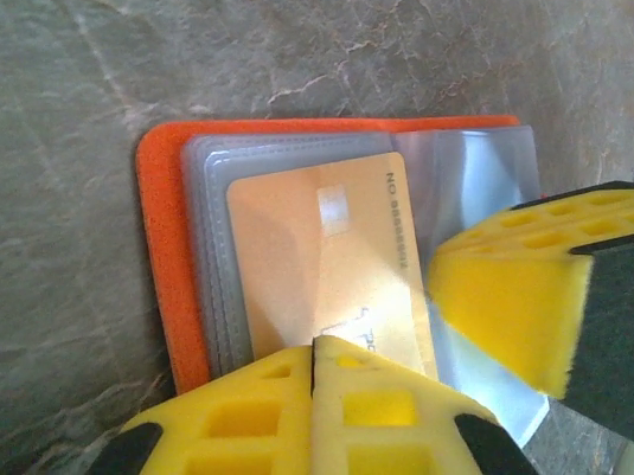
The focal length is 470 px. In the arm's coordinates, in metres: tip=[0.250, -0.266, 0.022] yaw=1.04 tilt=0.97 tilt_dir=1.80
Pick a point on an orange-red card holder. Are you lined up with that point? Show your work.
Orange-red card holder: at (160, 249)
Going straight down, the gripper lands at: (275, 355)
Gap right in the image ≈ -0.030 m
Gap up in the image ≈ 0.023 m
Image right, in the arm's axes = (cos(yaw), sin(yaw)) = (cos(1.04), sin(1.04)) = (0.506, 0.862)
Image up, in the arm's axes = (-sin(yaw), cos(yaw)) = (-0.862, 0.506)
Move = gap right * image right + gap up * image up = -0.030 * (0.506, 0.862) + 0.023 * (-0.862, 0.506) = (-0.035, -0.014) m
Target = tip + move = (0.250, -0.266) + (-0.035, -0.014) = (0.215, -0.280) m
Distance to move = sqrt((-0.035)^2 + (-0.014)^2) = 0.038 m
Lined up (within 0.02 m)? 0.038 >= 0.02, so no
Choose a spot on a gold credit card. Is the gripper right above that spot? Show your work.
Gold credit card: at (313, 262)
Going straight down, the gripper lands at: (275, 355)
Gap right in the image ≈ 0.001 m
Gap up in the image ≈ 0.020 m
Image right, in the arm's axes = (cos(yaw), sin(yaw)) = (cos(1.04), sin(1.04)) = (0.506, 0.862)
Image up, in the arm's axes = (-sin(yaw), cos(yaw)) = (-0.862, 0.506)
Move = gap right * image right + gap up * image up = 0.001 * (0.506, 0.862) + 0.020 * (-0.862, 0.506) = (-0.017, 0.011) m
Target = tip + move = (0.250, -0.266) + (-0.017, 0.011) = (0.233, -0.255) m
Distance to move = sqrt((-0.017)^2 + 0.011^2) = 0.02025 m
Lined up (within 0.02 m)? 0.02025 >= 0.02, so no
